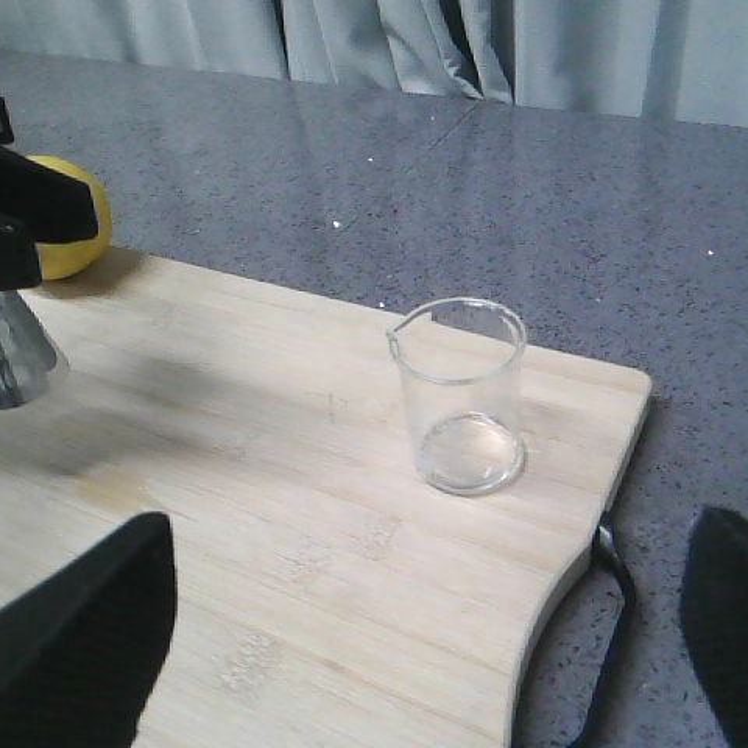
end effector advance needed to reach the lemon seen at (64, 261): 30.2 cm
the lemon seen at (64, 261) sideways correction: Left by 19.5 cm
